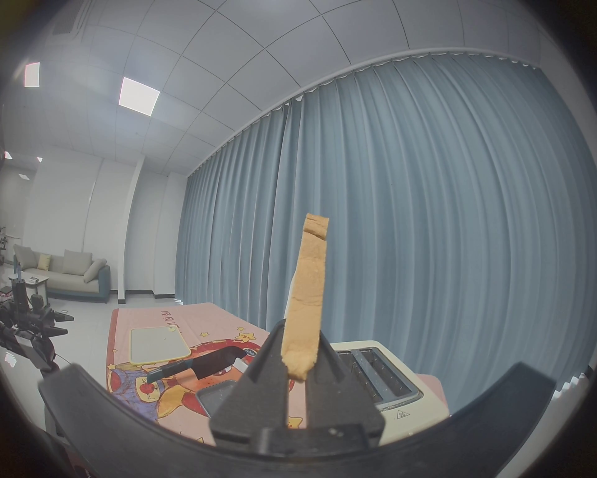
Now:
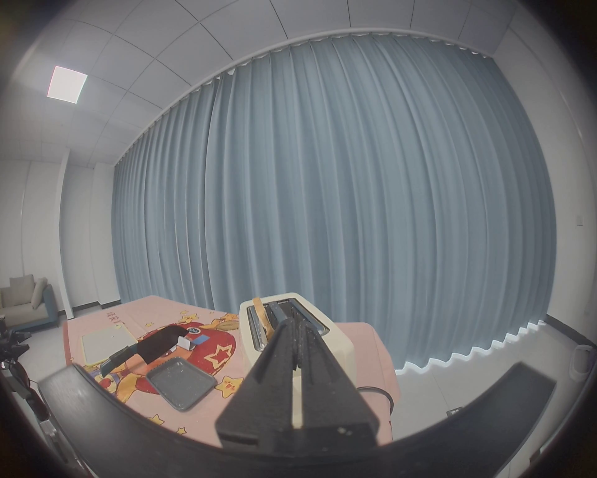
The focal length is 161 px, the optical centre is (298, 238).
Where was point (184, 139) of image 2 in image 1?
[255, 160]
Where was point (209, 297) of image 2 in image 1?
[262, 312]
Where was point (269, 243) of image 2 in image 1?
[334, 271]
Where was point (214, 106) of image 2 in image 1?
[285, 131]
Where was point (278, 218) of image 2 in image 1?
[346, 247]
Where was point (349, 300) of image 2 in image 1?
[409, 343]
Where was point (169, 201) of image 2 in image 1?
[238, 216]
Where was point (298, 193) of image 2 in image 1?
[370, 222]
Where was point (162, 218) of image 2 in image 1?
[229, 231]
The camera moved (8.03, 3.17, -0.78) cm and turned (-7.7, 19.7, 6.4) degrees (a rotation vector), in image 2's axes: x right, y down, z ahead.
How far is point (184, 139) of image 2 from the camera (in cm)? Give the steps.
In image 1: (255, 160)
Lens distortion: too large to triangulate
Estimated depth ~ 129.5 cm
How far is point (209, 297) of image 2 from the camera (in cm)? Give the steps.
In image 1: (262, 312)
Lens distortion: too large to triangulate
Estimated depth ~ 122.7 cm
